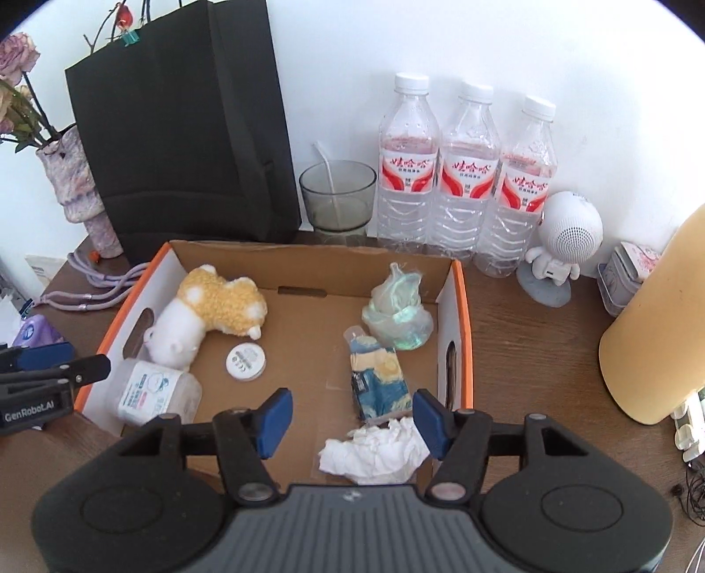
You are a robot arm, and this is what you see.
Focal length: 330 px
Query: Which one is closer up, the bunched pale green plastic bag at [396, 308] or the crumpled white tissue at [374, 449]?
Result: crumpled white tissue
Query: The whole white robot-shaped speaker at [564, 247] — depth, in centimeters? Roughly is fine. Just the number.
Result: 30
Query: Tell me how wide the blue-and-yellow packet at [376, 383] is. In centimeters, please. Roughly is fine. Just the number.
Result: 5
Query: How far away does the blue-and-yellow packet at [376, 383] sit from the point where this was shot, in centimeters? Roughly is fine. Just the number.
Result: 27
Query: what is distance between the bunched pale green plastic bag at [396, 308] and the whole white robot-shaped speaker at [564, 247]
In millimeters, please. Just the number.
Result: 205
